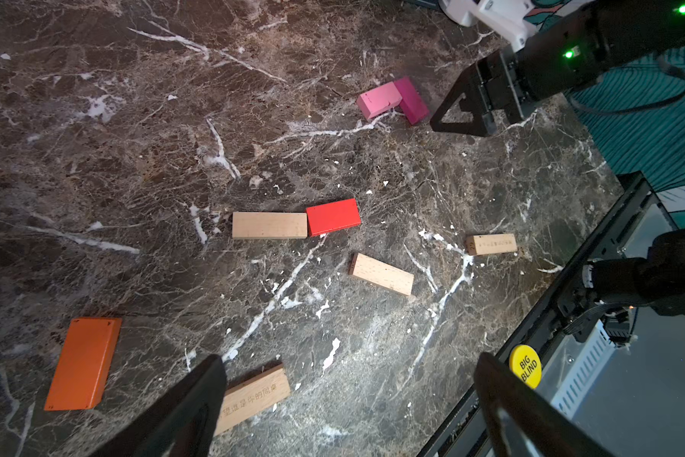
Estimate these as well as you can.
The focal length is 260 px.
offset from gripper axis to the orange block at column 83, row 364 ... Left: 20.6 centimetres and down: 9.4 centimetres
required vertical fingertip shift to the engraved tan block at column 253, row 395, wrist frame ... Down: 14.6 centimetres
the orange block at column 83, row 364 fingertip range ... 23.6 centimetres
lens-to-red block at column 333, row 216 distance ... 29.1 centimetres
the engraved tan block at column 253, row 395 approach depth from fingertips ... 7.7 centimetres
